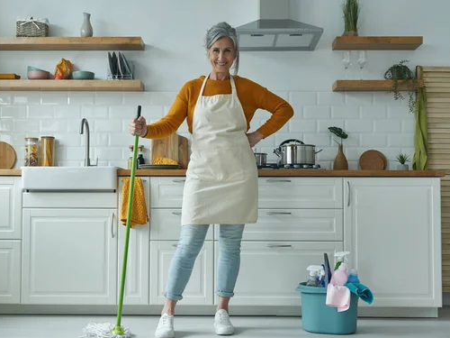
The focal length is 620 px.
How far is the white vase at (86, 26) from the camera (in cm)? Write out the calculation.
Edge pixels: (86, 12), (86, 37)
True size ≈ 17.0 cm
Size in pixels = 37 − 12 = 25 px
Depth = focal length × true size ÷ size in pixels = 620 × 17.0 ÷ 25 = 421.6 cm
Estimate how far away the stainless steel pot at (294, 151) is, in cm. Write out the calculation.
Edge pixels: (273, 151), (321, 151)
True size ≈ 30.9 cm
Size in pixels = 321 − 273 = 48 px
Depth = focal length × true size ÷ size in pixels = 620 × 30.9 ÷ 48 = 399.1 cm
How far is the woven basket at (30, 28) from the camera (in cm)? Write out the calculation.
Edge pixels: (15, 26), (49, 26)
True size ≈ 23.0 cm
Size in pixels = 49 − 15 = 34 px
Depth = focal length × true size ÷ size in pixels = 620 × 23.0 ÷ 34 = 419.4 cm
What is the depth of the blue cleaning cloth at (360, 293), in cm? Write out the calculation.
Edge pixels: (346, 283), (373, 301)
True size ≈ 16.4 cm
Size in pixels = √((373 − 346)² + (301 − 283)²) = 32 px
Depth = focal length × true size ÷ size in pixels = 620 × 16.4 ÷ 32 = 317.8 cm
